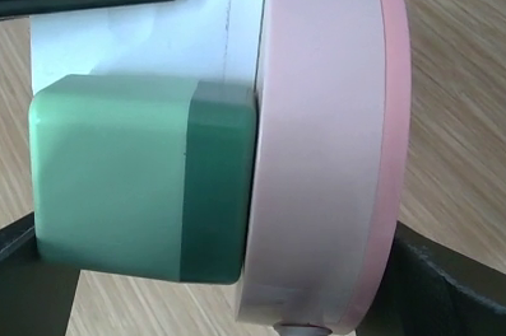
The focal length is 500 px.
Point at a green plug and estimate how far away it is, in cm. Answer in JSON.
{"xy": [143, 158], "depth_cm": 10.0}
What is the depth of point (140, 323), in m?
0.324
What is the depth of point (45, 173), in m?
0.104
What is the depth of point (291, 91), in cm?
9.5
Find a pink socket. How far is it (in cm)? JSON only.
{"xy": [335, 46], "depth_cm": 9.7}
